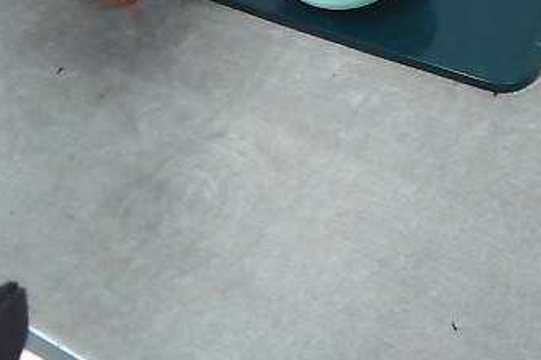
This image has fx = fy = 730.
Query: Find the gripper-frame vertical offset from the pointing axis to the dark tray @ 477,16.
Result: 3.3 centimetres down.
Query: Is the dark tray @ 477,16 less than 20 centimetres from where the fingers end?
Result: No.
